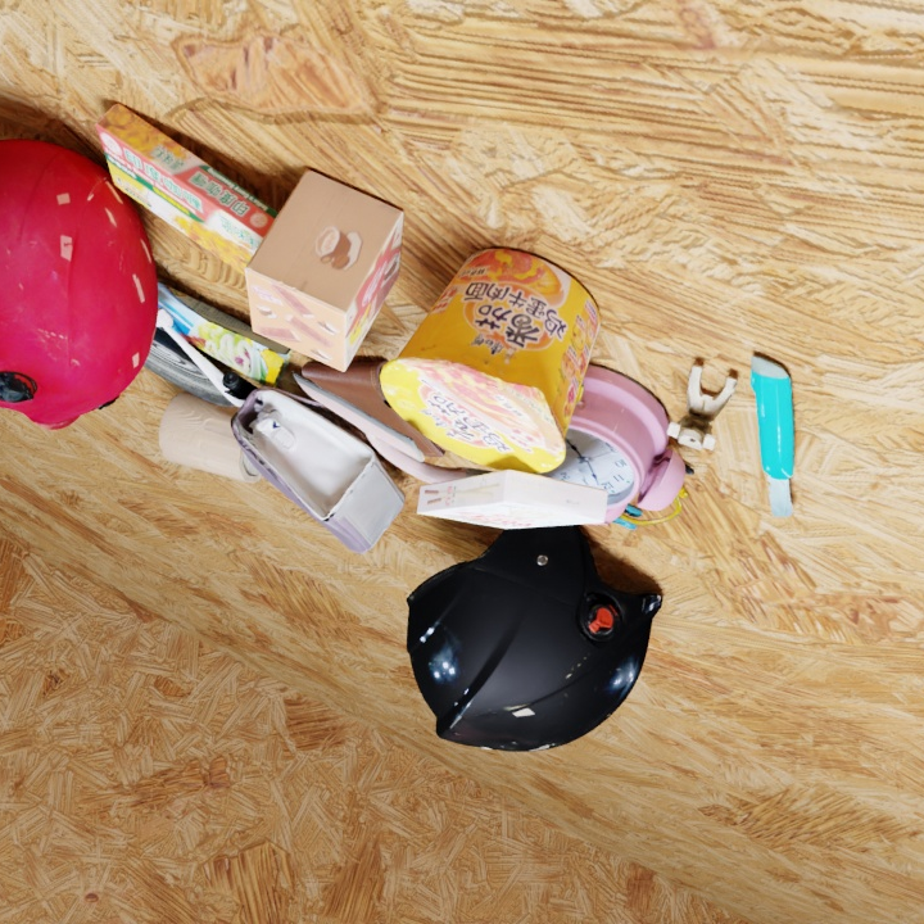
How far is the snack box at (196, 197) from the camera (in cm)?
87.3
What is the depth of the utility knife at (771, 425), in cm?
86.4
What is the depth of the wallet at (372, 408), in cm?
109.7
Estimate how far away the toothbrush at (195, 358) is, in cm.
110.3
